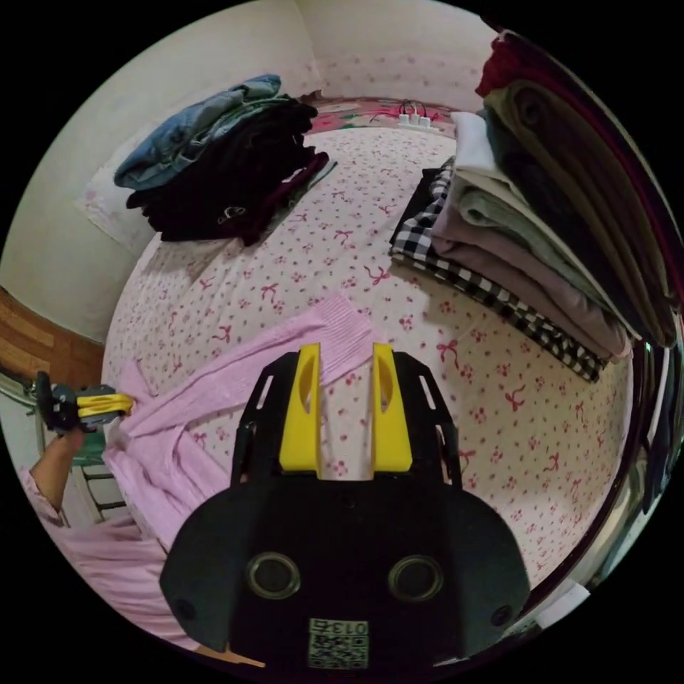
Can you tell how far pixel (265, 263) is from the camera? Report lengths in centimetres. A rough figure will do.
I'd say 29 centimetres.
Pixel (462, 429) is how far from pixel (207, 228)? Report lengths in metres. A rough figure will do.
Just about 0.53 metres.
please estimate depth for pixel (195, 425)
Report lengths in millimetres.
The camera is 230 millimetres from pixel (195, 425).
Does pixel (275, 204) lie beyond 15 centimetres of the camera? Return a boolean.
true
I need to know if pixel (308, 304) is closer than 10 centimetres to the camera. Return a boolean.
false
